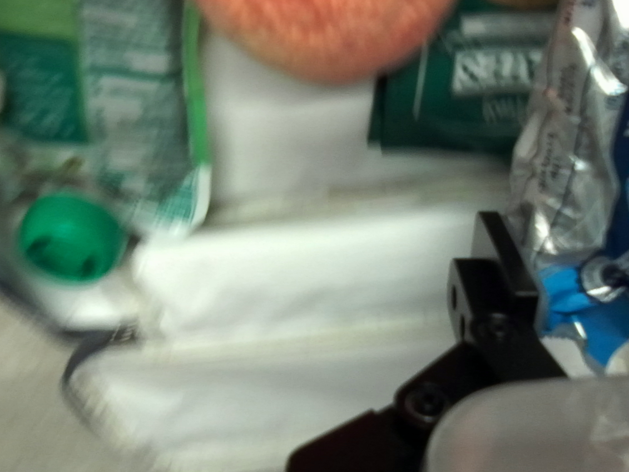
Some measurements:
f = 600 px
**I'd like the distance from the camera to the dark green packet at (460, 83). Report lengths in cm.**
19.3

**Depth of point (234, 165) minus depth of point (555, 316)? Report lengths in cm.**
8.4

**Distance from camera: which is greater, point (227, 22) or point (436, 192)?**
point (436, 192)

**Point (48, 442) vs the round orange-pink fruit at (319, 8): is the first one nearer the camera? Return a boolean.**
False

**what's the real distance the dark green packet at (460, 83) to the round orange-pink fruit at (319, 8)
Report lengths in cm.**
7.8

